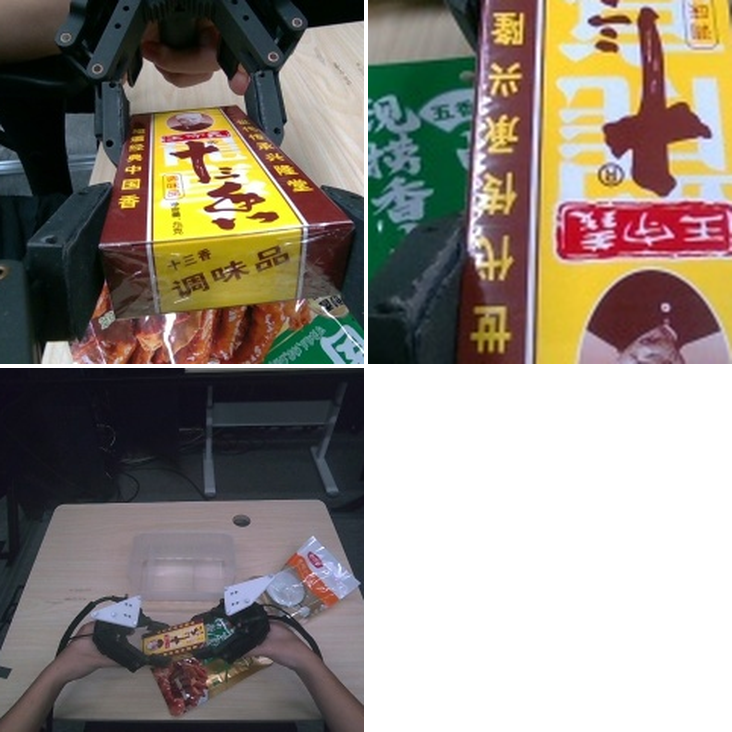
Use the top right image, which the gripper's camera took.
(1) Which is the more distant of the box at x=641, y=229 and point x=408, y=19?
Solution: point x=408, y=19
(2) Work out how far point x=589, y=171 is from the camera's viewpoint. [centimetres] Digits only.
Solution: 8.4
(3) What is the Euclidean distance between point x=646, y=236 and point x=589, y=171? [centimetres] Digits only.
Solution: 1.3
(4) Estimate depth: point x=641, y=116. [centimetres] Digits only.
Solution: 8.7
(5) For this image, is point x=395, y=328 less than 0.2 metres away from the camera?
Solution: Yes
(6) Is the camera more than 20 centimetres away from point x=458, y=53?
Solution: Yes
